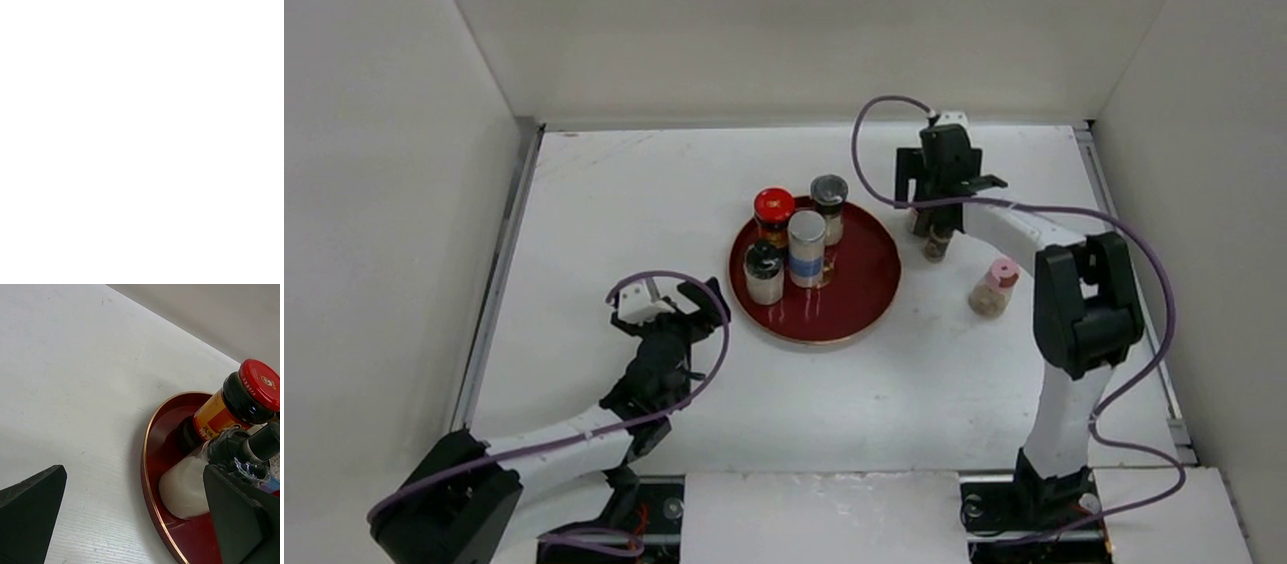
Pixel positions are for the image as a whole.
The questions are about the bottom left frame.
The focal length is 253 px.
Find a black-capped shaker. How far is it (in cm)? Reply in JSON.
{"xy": [265, 442], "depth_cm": 20.0}
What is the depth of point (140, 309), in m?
0.49
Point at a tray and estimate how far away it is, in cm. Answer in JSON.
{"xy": [155, 471], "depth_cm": 30.7}
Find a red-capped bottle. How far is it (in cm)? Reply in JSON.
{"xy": [259, 383], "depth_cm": 24.9}
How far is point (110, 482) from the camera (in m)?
0.28
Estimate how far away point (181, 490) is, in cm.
26.0
